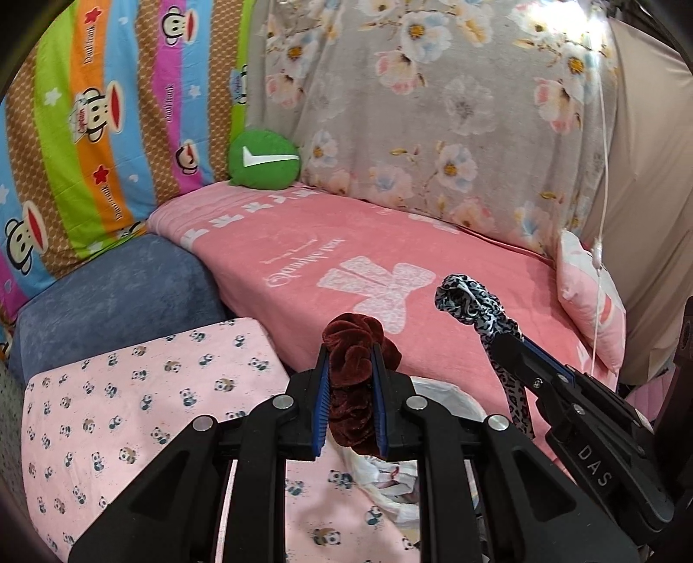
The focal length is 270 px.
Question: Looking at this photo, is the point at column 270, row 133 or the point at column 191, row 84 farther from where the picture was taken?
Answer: the point at column 270, row 133

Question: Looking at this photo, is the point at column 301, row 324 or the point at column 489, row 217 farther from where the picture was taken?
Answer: the point at column 489, row 217

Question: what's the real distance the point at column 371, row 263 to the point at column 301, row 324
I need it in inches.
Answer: about 9.7 inches

